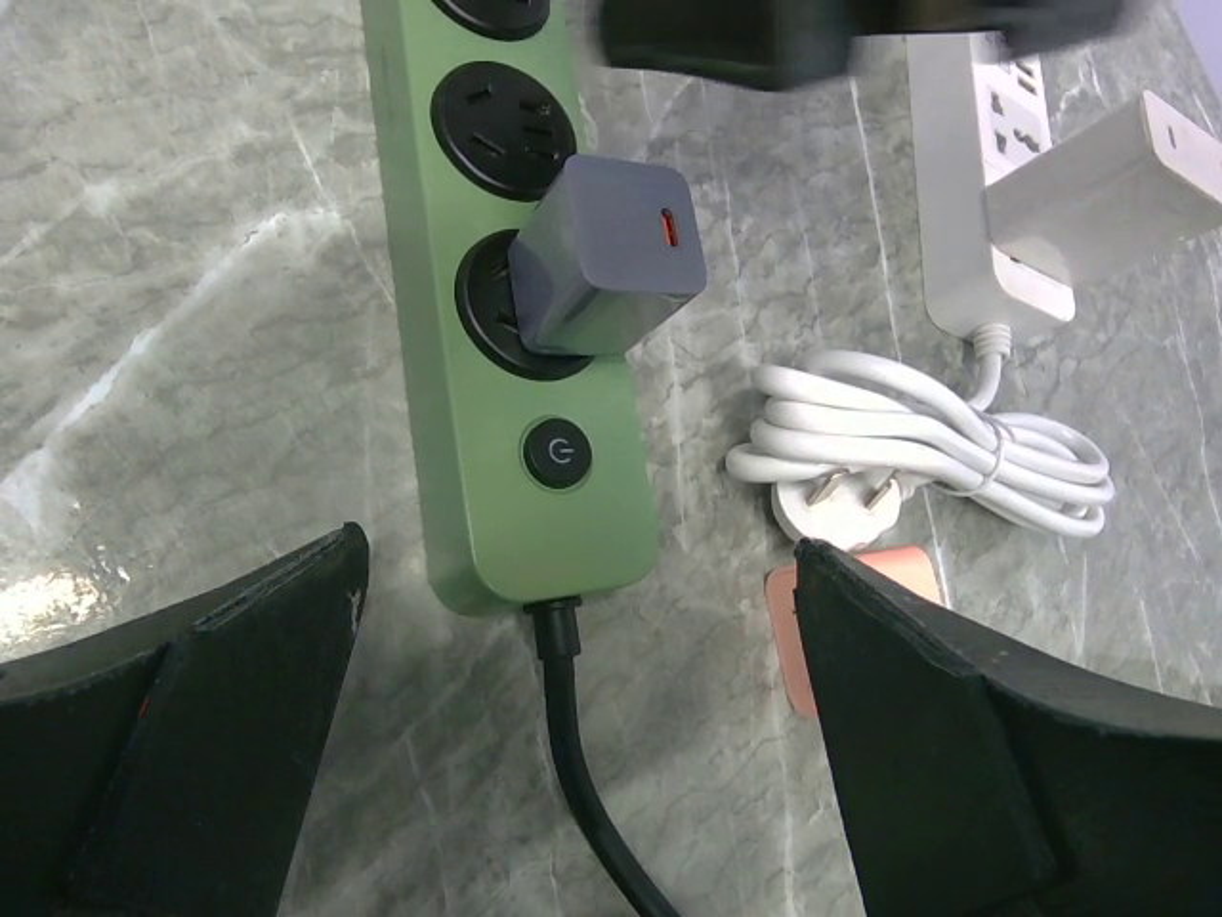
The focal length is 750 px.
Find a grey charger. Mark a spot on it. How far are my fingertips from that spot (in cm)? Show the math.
Where the fingertips would meet: pixel (578, 552), depth ~ 14.9 cm
Grey charger: pixel (608, 256), depth ~ 13.8 cm
Ahead = object depth - fingertip depth = 13.8 - 14.9 = -1.1 cm
Right of the fingertips ~ 0.6 cm
Down from the fingertips ~ -5.6 cm
Total distance = sqrt(ahead**2 + right**2 + down**2) = sqrt((-1.1)**2 + 0.6**2 + (-5.6)**2) = 5.7 cm
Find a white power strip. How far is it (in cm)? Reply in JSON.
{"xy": [978, 104], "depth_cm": 29.1}
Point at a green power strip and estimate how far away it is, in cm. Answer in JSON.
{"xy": [506, 539], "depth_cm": 15.5}
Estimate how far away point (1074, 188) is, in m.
0.245
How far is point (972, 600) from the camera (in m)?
0.264
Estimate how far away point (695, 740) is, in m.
0.197
